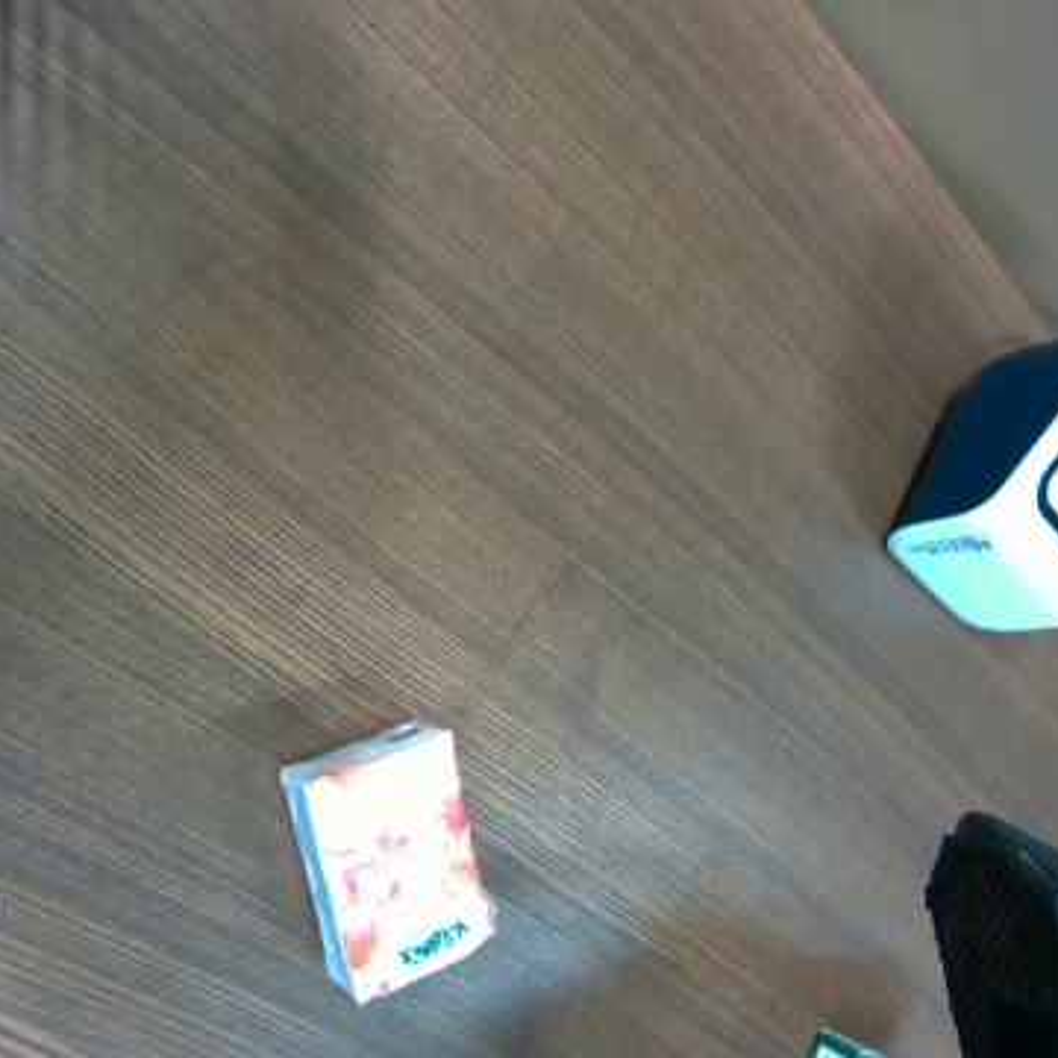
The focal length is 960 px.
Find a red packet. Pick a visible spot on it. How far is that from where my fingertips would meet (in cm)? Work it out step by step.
Where the fingertips would meet: pixel (458, 869), depth: about 9.5 cm
Red packet: pixel (377, 797), depth: about 29.3 cm
Ahead = object depth - fingertip depth = 29.3 - 9.5 = 19.8 cm
Right of the fingertips: about -2.7 cm
Down from the fingertips: about 4.8 cm
Total distance = sqrt(ahead^2 + right^2 + down^2) = sqrt(19.8^2 + (-2.7)^2 + 4.8^2) = 20.6 cm
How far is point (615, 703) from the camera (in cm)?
37.0
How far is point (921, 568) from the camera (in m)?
0.44
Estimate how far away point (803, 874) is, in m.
0.41
